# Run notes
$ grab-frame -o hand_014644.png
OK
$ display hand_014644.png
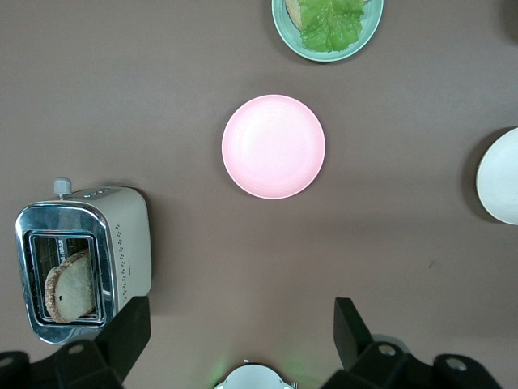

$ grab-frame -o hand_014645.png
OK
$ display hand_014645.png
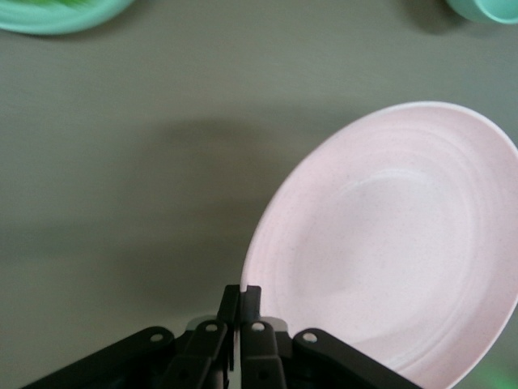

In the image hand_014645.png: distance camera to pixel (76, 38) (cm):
24.4
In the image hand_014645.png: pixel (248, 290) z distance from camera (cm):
15.2
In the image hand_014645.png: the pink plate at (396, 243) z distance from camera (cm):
20.2
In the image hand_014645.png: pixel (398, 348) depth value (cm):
22.1
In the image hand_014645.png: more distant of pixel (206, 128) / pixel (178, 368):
pixel (206, 128)
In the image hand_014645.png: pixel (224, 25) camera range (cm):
27.4
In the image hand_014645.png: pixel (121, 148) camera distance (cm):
27.6
